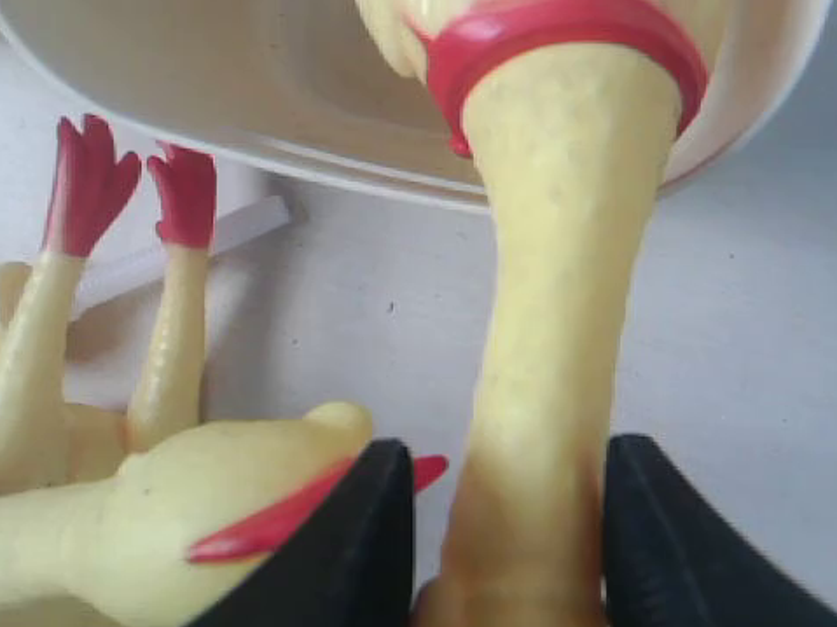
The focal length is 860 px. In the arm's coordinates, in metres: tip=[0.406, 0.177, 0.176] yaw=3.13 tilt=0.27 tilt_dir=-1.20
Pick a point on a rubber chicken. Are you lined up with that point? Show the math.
Rubber chicken: at (556, 14)
Spot straight below the gripper: (505, 503)
Error right in the picture ≈ 0.005 m
Error up in the picture ≈ 0.068 m
Picture right, in the arm's axes = (cos(yaw), sin(yaw)) = (cos(3.13), sin(3.13)) = (-1.000, 0.012)
Picture up, in the arm's axes = (-sin(yaw), cos(yaw)) = (-0.012, -1.000)
Move = error right × picture right + error up × picture up = 0.005 × (-1.000, 0.012) + 0.068 × (-0.012, -1.000) = (-0.006, -0.068) m
Goal = tip + move = (0.406, 0.177) + (-0.006, -0.068) = (0.400, 0.109) m
Distance to move = √((-0.006)² + (-0.068)²) = 0.068 m
Lined up (within 0.02 m)? 0.068 ≥ 0.02, so no
